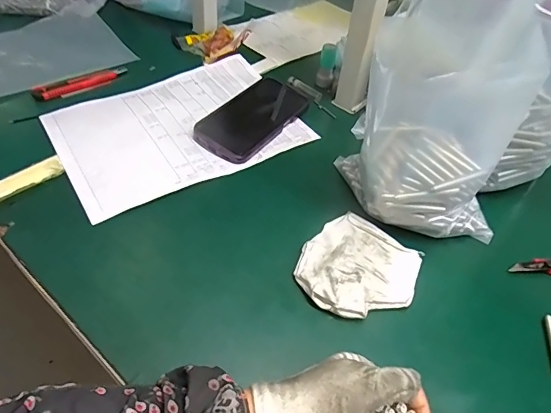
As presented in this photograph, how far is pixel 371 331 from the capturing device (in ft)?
1.25

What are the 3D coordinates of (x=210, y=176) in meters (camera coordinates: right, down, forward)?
(-0.074, -0.034, 0.499)

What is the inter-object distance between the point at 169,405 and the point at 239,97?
0.42m

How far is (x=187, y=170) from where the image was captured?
498 millimetres

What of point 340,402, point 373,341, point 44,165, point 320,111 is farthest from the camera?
point 320,111

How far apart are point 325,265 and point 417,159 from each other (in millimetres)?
141

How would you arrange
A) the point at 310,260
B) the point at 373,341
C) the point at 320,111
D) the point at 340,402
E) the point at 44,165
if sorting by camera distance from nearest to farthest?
the point at 340,402, the point at 373,341, the point at 310,260, the point at 44,165, the point at 320,111

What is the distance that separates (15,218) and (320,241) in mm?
306

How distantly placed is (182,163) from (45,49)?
406 mm

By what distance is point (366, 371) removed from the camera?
28.7 cm

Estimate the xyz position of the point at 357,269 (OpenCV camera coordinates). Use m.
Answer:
(0.076, 0.059, 0.402)

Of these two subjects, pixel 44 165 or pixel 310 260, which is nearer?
pixel 310 260

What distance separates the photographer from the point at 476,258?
17.74 inches

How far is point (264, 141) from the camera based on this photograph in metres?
0.55

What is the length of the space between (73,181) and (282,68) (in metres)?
0.37

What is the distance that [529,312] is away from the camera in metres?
0.41

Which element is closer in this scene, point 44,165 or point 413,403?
point 413,403

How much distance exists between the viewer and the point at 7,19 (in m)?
0.78

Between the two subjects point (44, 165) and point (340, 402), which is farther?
point (44, 165)

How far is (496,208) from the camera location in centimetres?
52.2

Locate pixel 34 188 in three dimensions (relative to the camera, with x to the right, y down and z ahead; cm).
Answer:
(-25.8, -1.9, 46.6)

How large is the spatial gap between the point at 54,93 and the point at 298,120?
33.2cm

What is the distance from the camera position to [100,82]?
624 mm
